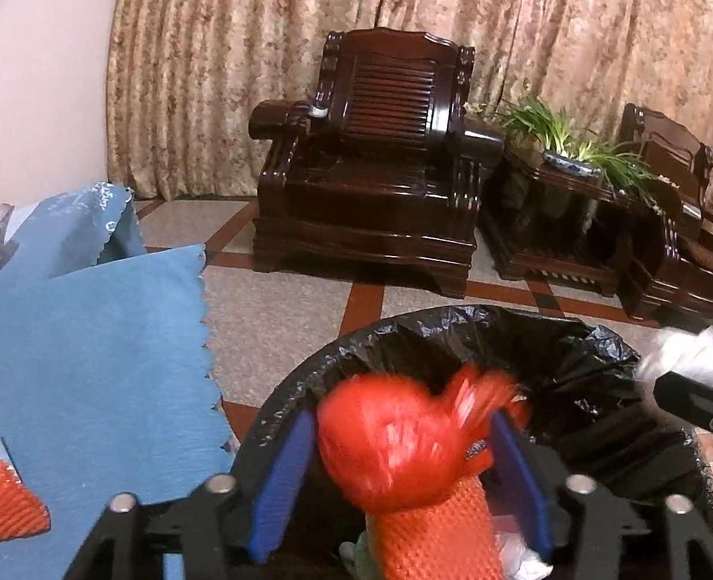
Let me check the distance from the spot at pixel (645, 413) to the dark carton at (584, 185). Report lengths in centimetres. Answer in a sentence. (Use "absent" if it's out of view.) absent
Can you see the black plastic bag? yes
